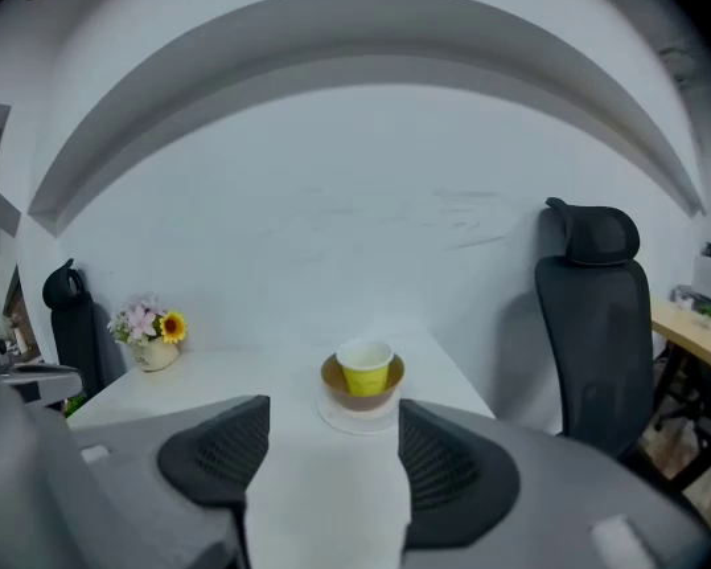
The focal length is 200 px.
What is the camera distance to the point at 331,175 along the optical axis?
0.369 meters

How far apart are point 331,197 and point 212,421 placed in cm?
39.5

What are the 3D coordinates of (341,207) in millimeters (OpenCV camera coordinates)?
(-25, -153, 383)

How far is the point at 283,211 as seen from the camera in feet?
1.246

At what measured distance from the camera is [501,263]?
0.415 metres

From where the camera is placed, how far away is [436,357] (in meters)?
0.353

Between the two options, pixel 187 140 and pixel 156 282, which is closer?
pixel 187 140

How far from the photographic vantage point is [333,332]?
436 millimetres

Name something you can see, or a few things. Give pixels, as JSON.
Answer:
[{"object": "cup", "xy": [365, 367]}]

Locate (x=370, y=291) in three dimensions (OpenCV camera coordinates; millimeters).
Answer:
(32, 15, 420)

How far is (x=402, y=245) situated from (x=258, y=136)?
0.379 m

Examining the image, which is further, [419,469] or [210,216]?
[210,216]

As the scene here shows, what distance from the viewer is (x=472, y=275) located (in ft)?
1.374

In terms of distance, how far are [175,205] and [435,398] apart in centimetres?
66.5

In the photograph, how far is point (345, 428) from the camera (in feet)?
0.706

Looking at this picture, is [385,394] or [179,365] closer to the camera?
[385,394]

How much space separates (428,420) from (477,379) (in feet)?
1.814

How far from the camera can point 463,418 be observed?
62mm
